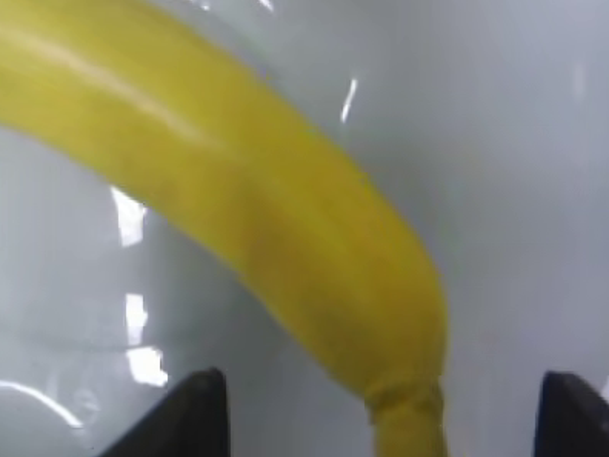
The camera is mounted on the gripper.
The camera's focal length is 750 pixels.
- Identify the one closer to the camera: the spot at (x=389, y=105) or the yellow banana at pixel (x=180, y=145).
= yellow banana at pixel (x=180, y=145)
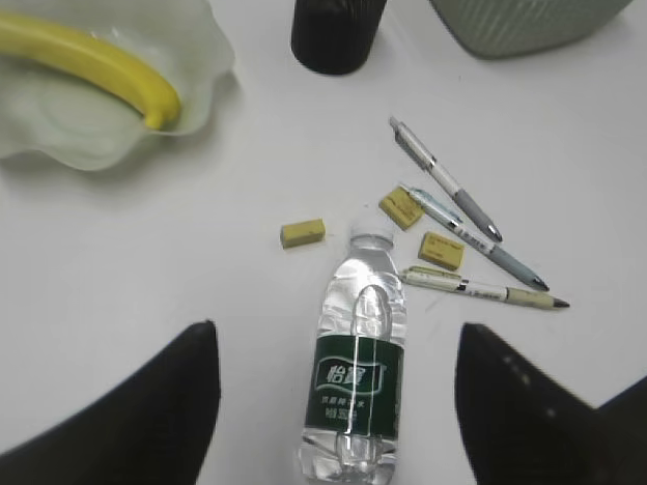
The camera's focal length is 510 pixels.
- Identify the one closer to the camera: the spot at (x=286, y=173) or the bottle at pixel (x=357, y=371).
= bottle at pixel (x=357, y=371)
